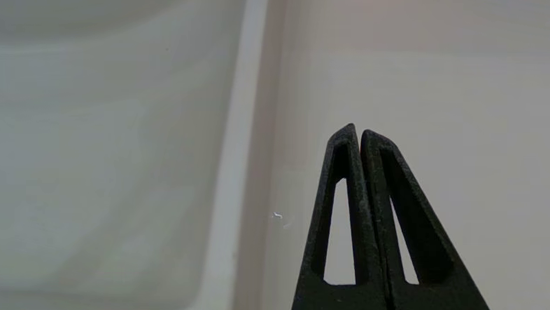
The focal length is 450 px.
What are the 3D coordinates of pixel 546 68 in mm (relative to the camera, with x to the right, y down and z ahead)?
(205, -66, 319)

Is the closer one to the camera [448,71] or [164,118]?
[448,71]

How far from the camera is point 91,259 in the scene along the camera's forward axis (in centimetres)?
32.6

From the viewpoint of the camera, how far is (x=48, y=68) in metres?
0.444

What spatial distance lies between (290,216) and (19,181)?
23.4 cm

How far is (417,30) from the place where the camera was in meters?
0.350

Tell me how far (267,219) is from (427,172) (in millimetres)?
108

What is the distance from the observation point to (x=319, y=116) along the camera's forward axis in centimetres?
31.7

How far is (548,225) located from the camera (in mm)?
258

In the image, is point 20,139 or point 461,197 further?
point 20,139

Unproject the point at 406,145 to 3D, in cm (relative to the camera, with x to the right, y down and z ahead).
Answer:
(8.9, -0.6, 29.8)

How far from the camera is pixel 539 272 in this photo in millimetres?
244

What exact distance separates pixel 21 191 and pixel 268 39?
0.754ft

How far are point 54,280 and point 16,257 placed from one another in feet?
0.138

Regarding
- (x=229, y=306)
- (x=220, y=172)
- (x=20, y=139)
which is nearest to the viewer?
(x=229, y=306)

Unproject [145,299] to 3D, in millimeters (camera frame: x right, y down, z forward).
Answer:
(-82, 92, 296)

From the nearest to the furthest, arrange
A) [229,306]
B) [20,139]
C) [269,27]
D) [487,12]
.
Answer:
[229,306]
[269,27]
[487,12]
[20,139]

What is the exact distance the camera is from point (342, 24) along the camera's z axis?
1.183 ft

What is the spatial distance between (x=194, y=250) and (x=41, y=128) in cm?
20.2

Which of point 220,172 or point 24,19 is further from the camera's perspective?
point 24,19

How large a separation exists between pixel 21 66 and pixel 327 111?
308 mm

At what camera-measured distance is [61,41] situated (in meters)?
0.453

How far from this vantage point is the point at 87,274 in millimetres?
320
